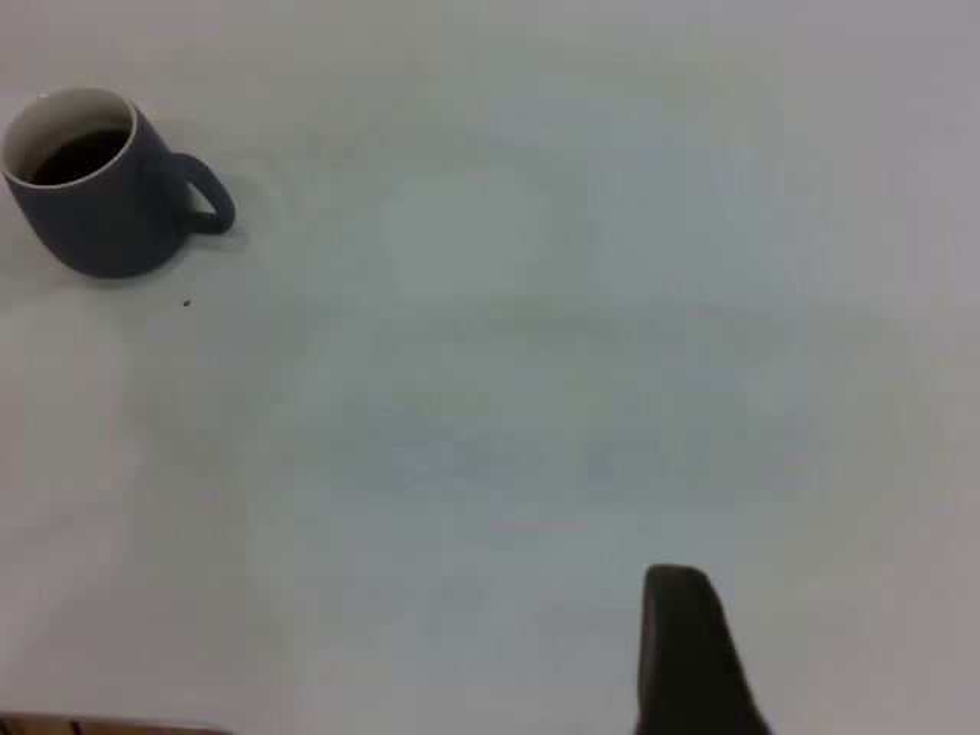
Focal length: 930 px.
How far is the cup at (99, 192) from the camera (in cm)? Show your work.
Real size: about 9.4 cm
Opposite edges: (41, 242), (161, 139)
Size in the image = sqrt((161 - 41)^2 + (242 - 139)^2) = 158 px
Distance = focal length * real size / size in the image = 930 * 9.4 / 158 = 55.3 cm
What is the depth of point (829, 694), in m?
0.45
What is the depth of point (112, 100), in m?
0.54
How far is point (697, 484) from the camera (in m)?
0.51
